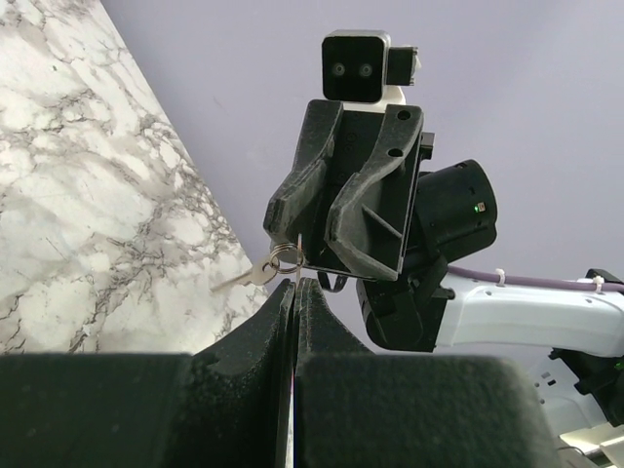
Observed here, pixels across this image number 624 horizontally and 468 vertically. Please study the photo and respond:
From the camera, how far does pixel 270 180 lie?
2.161 ft

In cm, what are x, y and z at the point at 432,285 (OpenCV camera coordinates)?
(9.4, 3.7, 30.7)

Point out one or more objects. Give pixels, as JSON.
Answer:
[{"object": "key ring", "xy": [284, 256]}]

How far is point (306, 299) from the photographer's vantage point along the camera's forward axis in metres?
0.12

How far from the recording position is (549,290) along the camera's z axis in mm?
345

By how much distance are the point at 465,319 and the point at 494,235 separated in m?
0.08

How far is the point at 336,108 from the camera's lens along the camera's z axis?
22.8 centimetres

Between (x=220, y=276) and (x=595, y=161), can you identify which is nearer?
(x=220, y=276)

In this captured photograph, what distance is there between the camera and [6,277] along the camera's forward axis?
238mm

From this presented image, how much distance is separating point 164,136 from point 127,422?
0.59 meters

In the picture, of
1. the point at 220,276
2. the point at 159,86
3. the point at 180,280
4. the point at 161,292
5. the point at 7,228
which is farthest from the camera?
the point at 159,86

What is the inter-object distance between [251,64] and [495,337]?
531 millimetres

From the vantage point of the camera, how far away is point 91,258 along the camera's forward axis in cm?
31.2

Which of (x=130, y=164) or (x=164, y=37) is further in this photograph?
(x=164, y=37)

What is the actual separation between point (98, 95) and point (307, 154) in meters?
0.37

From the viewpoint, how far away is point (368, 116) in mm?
234

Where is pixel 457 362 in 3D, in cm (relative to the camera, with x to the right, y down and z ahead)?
(1.2, 1.1, 3.3)

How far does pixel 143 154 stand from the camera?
0.48m
